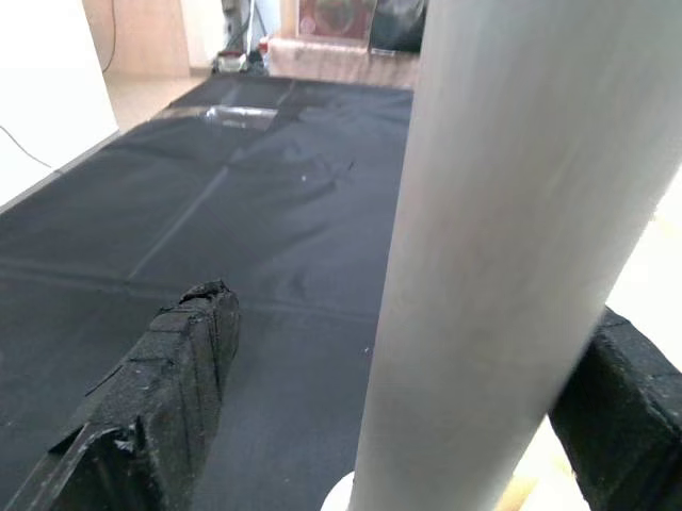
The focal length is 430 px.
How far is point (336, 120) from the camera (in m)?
0.695
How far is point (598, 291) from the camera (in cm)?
6.2
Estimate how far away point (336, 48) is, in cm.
87.1
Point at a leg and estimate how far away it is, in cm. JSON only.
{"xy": [501, 213], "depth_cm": 5.6}
